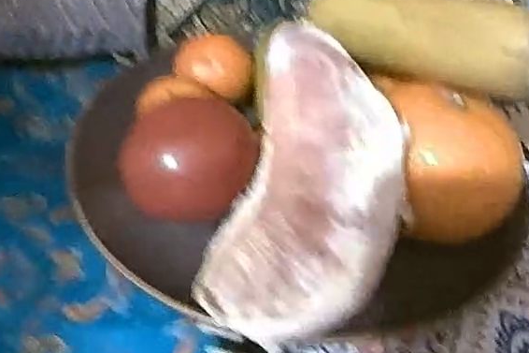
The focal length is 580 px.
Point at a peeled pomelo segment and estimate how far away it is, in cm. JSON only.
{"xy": [297, 257], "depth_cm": 16.4}
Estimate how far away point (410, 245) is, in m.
0.221
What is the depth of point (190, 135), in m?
0.191
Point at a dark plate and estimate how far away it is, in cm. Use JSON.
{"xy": [432, 279], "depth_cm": 20.4}
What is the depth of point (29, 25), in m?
0.254
